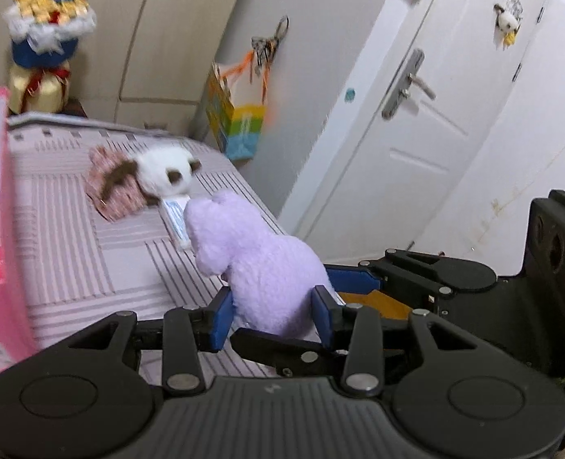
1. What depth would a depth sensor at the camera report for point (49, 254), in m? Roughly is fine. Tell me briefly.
0.24 metres or so.
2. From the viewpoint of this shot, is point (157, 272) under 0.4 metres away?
yes
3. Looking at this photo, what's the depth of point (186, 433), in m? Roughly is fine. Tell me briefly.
Somewhere near 0.04 metres.
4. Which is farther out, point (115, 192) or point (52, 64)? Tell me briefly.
The more distant is point (52, 64).
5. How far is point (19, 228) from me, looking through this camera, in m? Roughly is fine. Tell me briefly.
Close to 0.23 metres.
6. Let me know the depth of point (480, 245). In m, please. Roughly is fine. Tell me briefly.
It's 1.27 metres away.
